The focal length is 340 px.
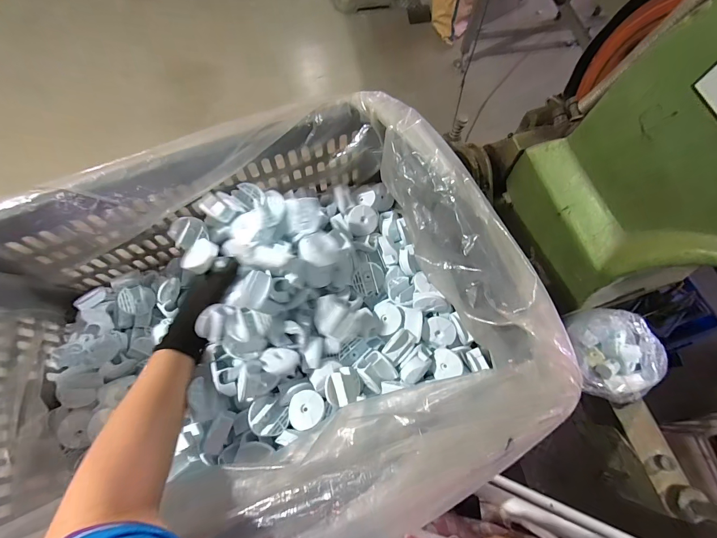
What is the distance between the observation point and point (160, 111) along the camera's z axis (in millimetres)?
2306

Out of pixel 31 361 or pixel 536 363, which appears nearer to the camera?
pixel 536 363

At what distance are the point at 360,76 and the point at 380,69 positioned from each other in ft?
0.403

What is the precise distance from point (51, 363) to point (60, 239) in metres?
0.190

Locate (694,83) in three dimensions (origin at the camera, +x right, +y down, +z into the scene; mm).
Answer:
(251, -139, 255)

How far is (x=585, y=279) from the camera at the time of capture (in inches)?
15.20

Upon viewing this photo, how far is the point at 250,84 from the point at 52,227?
225.3 centimetres

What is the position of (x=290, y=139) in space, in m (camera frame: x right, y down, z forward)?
(-0.090, -0.172, 0.452)

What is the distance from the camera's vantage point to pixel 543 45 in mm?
1989

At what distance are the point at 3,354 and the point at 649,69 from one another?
0.759 meters

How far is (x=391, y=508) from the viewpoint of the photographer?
281 mm

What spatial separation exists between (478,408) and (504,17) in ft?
8.415

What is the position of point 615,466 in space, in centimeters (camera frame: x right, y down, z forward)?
(37.0, 28.4, 49.0)

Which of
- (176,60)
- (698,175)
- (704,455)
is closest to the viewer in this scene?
(698,175)

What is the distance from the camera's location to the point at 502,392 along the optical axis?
0.320 m

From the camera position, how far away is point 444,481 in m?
0.298

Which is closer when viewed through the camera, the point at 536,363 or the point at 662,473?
the point at 536,363

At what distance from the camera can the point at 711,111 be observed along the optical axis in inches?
9.75

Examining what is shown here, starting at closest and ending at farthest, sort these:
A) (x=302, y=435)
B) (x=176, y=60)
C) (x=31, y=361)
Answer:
(x=302, y=435), (x=31, y=361), (x=176, y=60)

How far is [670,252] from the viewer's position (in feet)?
0.962

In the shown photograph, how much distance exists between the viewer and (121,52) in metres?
2.165

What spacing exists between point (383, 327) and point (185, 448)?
290mm

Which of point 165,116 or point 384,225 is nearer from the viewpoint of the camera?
point 384,225
